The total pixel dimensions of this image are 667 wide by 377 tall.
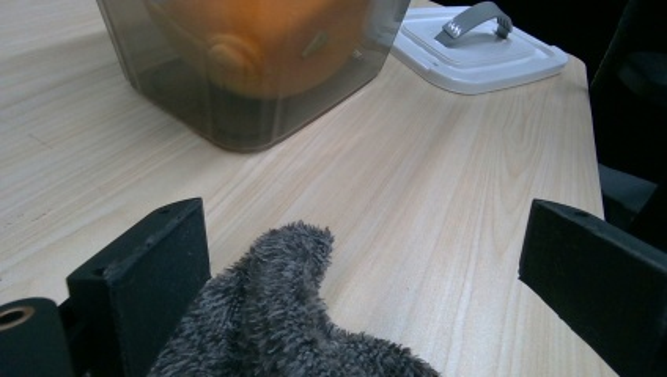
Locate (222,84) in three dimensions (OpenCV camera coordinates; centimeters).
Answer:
(-5.9, -5.5, 18.0)

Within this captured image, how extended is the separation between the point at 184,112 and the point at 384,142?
138 millimetres

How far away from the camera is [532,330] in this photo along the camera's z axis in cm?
17.2

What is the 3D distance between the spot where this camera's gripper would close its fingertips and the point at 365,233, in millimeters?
82

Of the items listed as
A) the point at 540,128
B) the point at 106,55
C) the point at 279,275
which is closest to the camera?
the point at 279,275

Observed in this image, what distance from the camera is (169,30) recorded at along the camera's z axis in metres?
0.173

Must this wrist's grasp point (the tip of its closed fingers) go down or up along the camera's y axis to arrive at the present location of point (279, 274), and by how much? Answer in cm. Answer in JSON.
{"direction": "down", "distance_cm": 2.4}

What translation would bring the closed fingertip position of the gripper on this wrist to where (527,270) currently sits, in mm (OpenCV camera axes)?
(39, 13, -29)

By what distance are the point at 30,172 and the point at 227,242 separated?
0.112m

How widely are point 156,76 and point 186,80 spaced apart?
0.027m

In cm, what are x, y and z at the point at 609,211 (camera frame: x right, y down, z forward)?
(110.1, 9.1, 135.0)

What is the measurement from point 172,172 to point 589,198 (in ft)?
0.969

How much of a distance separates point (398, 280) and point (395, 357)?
0.061 metres

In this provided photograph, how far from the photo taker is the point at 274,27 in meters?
0.153

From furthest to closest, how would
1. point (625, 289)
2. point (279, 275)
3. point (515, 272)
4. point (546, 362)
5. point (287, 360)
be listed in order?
point (515, 272), point (546, 362), point (279, 275), point (287, 360), point (625, 289)

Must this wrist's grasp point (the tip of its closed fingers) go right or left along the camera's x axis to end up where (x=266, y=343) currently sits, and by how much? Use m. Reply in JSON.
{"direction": "left", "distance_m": 0.030}

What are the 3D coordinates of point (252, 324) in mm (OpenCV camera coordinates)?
(-27, 45, 113)

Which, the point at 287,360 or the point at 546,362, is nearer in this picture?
the point at 287,360

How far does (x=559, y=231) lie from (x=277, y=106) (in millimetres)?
157

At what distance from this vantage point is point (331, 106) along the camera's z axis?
262 millimetres

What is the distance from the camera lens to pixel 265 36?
155 mm

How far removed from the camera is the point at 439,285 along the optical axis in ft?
0.590

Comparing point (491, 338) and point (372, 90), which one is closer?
point (491, 338)

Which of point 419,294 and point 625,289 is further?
point 419,294

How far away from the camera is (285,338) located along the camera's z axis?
0.103m

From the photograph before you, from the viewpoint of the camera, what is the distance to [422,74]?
1.110ft

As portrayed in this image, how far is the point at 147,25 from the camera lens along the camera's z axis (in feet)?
0.590
